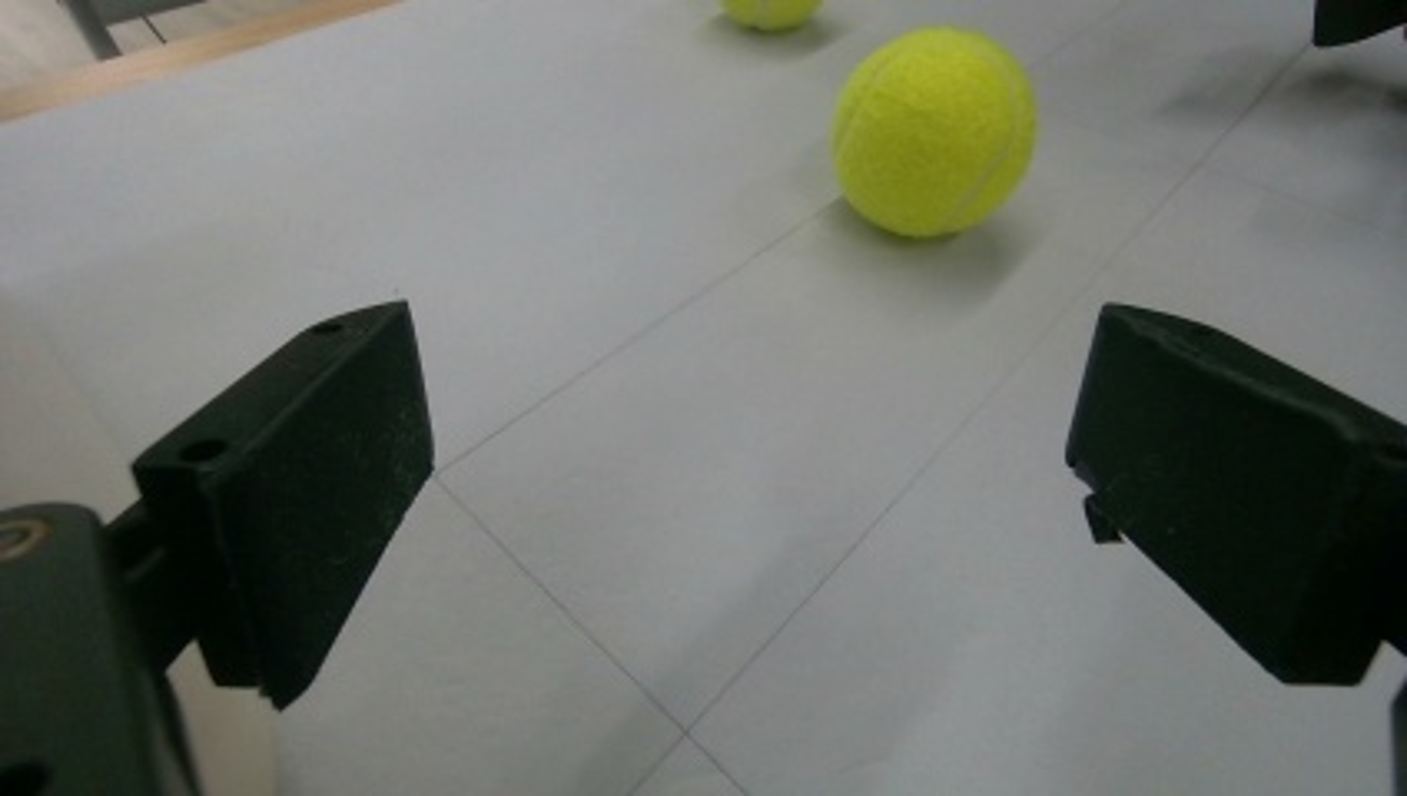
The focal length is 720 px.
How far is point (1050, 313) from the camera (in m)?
0.231
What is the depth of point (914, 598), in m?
0.161
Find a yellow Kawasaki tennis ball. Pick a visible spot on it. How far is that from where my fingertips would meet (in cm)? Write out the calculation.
Where the fingertips would meet: pixel (734, 366), depth ≈ 10.8 cm
Yellow Kawasaki tennis ball: pixel (934, 111), depth ≈ 21.2 cm
Ahead = object depth - fingertip depth = 21.2 - 10.8 = 10.4 cm
Right of the fingertips ≈ 6.4 cm
Down from the fingertips ≈ -8.1 cm
Distance = √(ahead² + right² + down²) = √(10.4² + 6.4² + (-8.1)²) = 14.7 cm
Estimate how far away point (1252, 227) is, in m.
0.267
